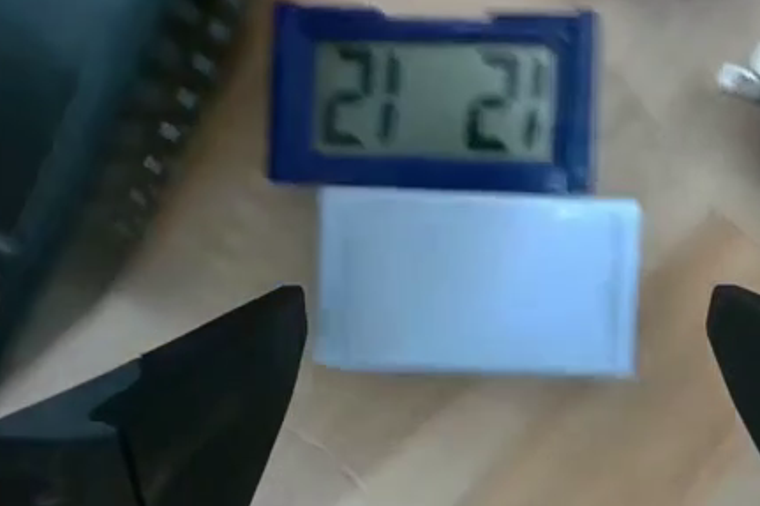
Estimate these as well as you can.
how big is the small blue digital clock at pixel (439,104) lengthwise
Use a full sentence.
The length of the small blue digital clock at pixel (439,104) is about 5.9 cm.
How wide does the hand have to open to take the small blue digital clock at pixel (439,104)? Use a full sentence.
To grasp the small blue digital clock at pixel (439,104), the gripper must open about 3.1 cm.
How much distance separates the camera from the small blue digital clock at pixel (439,104)? Use a full sentence.
The small blue digital clock at pixel (439,104) sits 10.7 cm from the camera.
